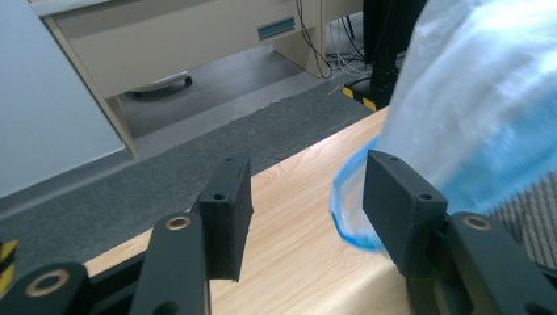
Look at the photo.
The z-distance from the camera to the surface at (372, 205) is 0.1 m.
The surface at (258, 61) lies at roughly 2.0 m from the camera.
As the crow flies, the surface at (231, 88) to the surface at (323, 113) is 0.6 m.
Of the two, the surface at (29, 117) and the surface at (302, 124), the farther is the surface at (302, 124).
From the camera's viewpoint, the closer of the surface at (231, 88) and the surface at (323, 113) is the surface at (323, 113).
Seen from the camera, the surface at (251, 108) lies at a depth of 1.6 m.
